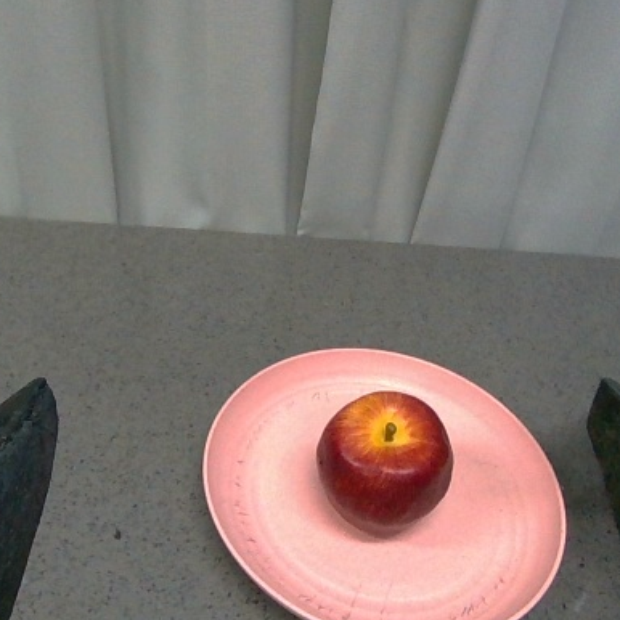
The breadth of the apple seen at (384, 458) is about 3.1 inches.
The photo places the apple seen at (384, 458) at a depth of 14.2 inches.
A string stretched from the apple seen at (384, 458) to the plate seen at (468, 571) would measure 3.6 inches.
